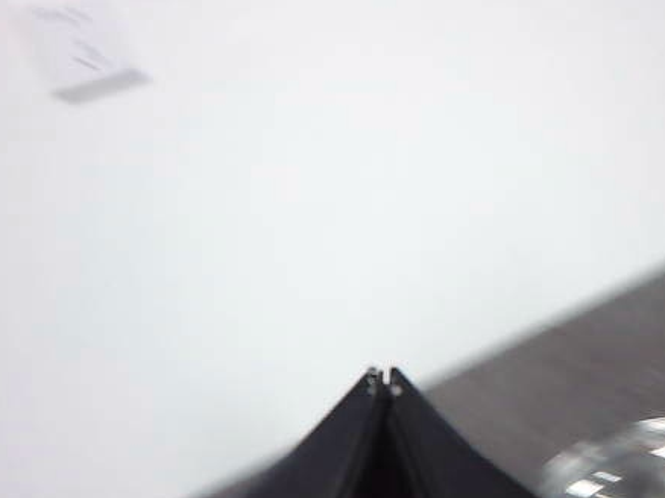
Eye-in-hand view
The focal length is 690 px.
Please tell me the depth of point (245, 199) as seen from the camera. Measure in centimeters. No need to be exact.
About 79 cm.
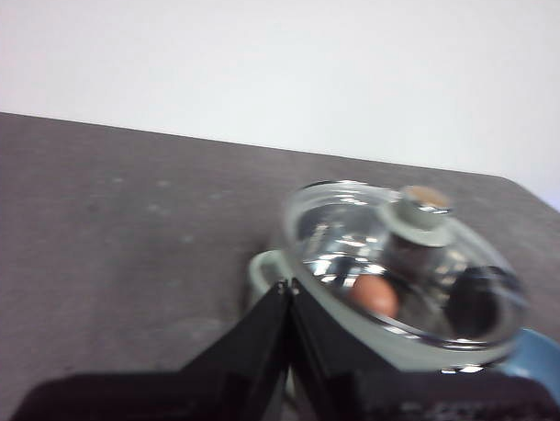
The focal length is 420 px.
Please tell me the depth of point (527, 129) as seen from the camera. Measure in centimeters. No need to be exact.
About 106 cm.
